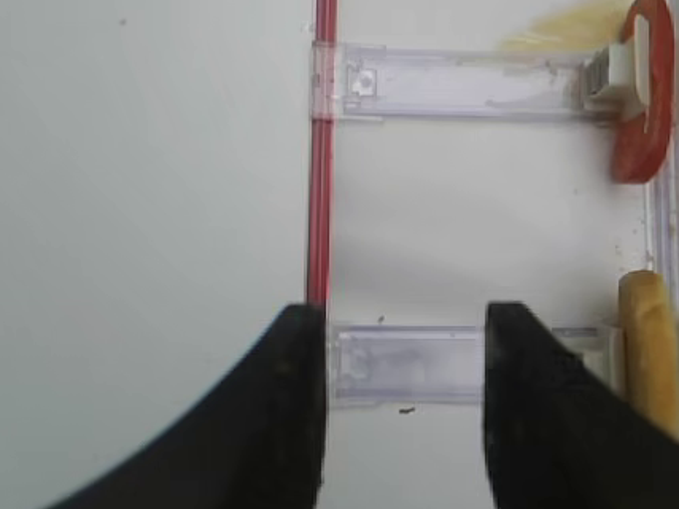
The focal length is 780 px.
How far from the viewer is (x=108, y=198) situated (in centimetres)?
38.3

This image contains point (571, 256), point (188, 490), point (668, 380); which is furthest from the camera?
point (571, 256)

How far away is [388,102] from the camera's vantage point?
0.377m

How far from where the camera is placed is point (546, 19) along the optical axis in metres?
0.375

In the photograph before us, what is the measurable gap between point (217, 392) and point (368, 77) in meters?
0.305

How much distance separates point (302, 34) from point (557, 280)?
173 millimetres

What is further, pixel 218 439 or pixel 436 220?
pixel 436 220

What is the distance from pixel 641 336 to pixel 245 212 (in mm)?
189

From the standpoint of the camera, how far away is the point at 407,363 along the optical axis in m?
0.372

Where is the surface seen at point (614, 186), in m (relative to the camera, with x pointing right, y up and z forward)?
(0.134, 0.033, 0.370)

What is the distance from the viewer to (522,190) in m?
0.372

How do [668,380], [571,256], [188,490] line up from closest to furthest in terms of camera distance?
[188,490], [668,380], [571,256]

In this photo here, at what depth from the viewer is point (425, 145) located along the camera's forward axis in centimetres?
37.6

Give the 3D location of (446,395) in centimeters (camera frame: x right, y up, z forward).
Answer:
(5.0, -6.6, 37.1)

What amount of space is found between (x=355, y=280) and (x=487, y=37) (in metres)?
0.137

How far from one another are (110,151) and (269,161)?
76 mm

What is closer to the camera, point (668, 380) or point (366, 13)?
point (668, 380)

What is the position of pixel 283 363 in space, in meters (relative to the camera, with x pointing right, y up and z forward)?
(-0.007, -0.013, 0.098)

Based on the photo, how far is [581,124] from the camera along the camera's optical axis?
0.372m

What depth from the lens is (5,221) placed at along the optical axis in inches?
15.15

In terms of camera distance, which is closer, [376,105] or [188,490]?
[188,490]

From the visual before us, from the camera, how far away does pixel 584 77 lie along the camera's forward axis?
14.43 inches
